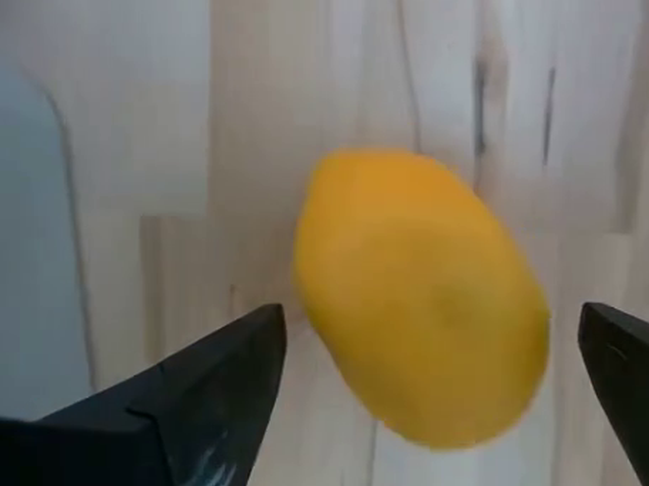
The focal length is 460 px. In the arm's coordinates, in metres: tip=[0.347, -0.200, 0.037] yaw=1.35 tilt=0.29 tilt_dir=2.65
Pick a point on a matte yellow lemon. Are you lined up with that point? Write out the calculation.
Matte yellow lemon: pixel (420, 292)
Where the gripper would land: (433, 328)
Gap right in the picture ≈ -0.004 m
Gap up in the picture ≈ 0.010 m
Picture right, in the arm's axes = (cos(yaw), sin(yaw)) = (cos(1.35), sin(1.35)) = (0.219, 0.976)
Picture up, in the arm's axes = (-sin(yaw), cos(yaw)) = (-0.976, 0.219)
Move = gap right × picture right + gap up × picture up = -0.004 × (0.219, 0.976) + 0.010 × (-0.976, 0.219) = (-0.011, -0.002) m
Goal = tip + move = (0.347, -0.200) + (-0.011, -0.002) = (0.336, -0.202) m
Distance to move = √((-0.011)² + (-0.002)²) = 0.011 m
Lined up (within 0.02 m)? 0.011 < 0.02, so yes
